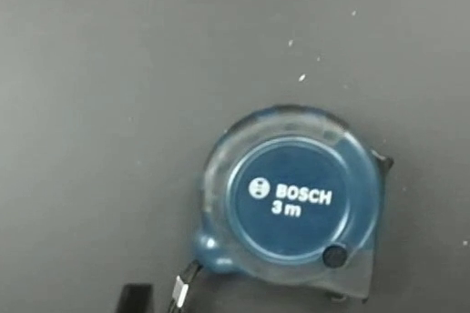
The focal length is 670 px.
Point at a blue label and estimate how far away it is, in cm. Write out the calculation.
Location: (286, 191)
Edges: (281, 140), (296, 261)
Size in the image = √((296 - 281)² + (261 - 140)²) = 122 px
Real size ≈ 4.0 cm
Depth = focal length × real size / size in the image = 670 × 4.0 / 122 = 22.0 cm
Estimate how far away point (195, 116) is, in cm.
24.9
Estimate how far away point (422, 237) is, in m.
0.249
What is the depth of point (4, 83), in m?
0.252
